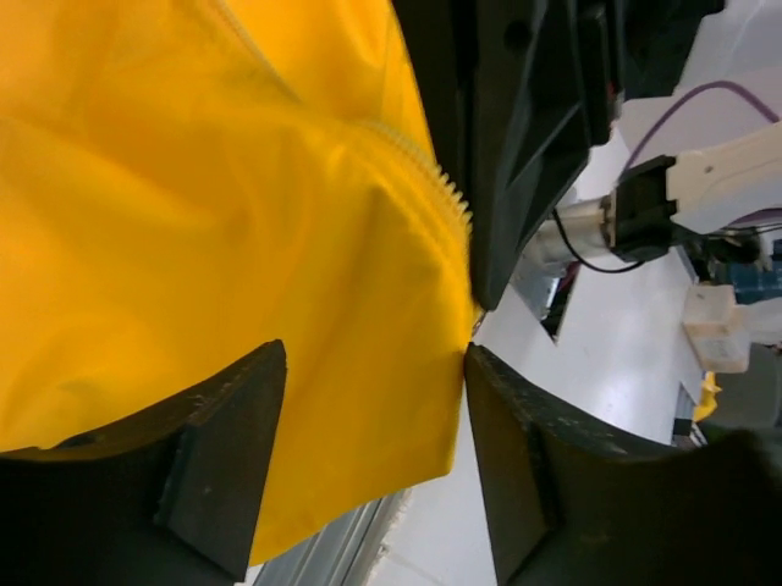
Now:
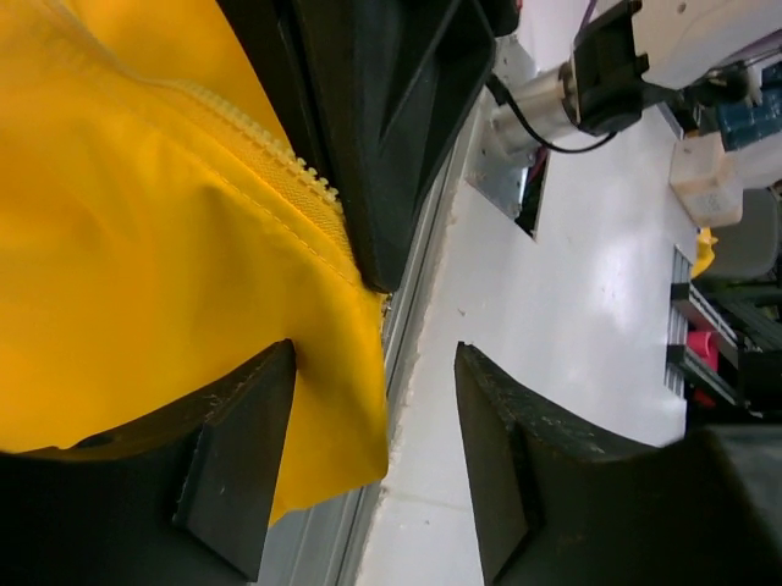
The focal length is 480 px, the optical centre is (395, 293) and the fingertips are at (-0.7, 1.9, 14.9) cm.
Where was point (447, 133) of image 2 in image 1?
[546, 205]
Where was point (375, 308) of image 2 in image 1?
[471, 319]
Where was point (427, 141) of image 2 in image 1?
[530, 207]
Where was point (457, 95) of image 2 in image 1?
[557, 180]
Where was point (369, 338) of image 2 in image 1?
[463, 341]
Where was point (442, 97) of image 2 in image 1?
[545, 179]
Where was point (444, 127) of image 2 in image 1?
[545, 199]
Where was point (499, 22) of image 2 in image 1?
[596, 134]
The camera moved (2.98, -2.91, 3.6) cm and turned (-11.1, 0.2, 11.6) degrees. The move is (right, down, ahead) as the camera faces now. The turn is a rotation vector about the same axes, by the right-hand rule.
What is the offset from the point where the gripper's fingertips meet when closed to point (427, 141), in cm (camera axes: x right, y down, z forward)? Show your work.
Same point in image 1: (530, 207)
Lens distortion: small
Without the rotation = (530, 207) rotated by (11.1, -0.2, -11.6) degrees = (505, 79)
Shift in x = 505 - 427 = 78 px
Pixels from centre = 505 - 395 = 110 px
Depth = (focal length * move right - pixels from centre * move ahead) / shift = (480 * 2.98 - 110 * 3.6) / 78 = (1430.4 - 396) / 78 = 1034.4 / 78 = 13.3 cm
Right of the camera = (x - centre x) * depth / focal length = (427 - 395) * 13.3 / 480 = 0.9 cm
Down from the camera = (y - centre y) * depth / focal length = (141 - 293) * 13.3 / 480 = -4.2 cm
From the fingertips = (right, down, depth) - fingertips = (0.9, -4.2, 13.3) - (-0.7, 1.9, 14.9) = (1.6, -6.1, -1.6) cm
Between the fingers? no
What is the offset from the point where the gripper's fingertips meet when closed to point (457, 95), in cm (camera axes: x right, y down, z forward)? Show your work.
Same point in image 1: (557, 180)
Lens distortion: small
Without the rotation = (557, 180) rotated by (11.1, -0.2, -11.6) degrees = (529, 43)
Shift in x = 529 - 457 = 72 px
Pixels from centre = 529 - 395 = 134 px
Depth = (focal length * move right - pixels from centre * move ahead) / shift = (480 * 2.98 - 134 * 3.6) / 72 = (1430.4 - 482.4) / 72 = 948 / 72 = 13.2 cm
Right of the camera = (x - centre x) * depth / focal length = (457 - 395) * 13.2 / 480 = 1.7 cm
Down from the camera = (y - centre y) * depth / focal length = (95 - 293) * 13.2 / 480 = -5.4 cm
From the fingertips = (right, down, depth) - fingertips = (1.7, -5.4, 13.2) - (-0.7, 1.9, 14.9) = (2.4, -7.3, -1.7) cm
Between the fingers? no
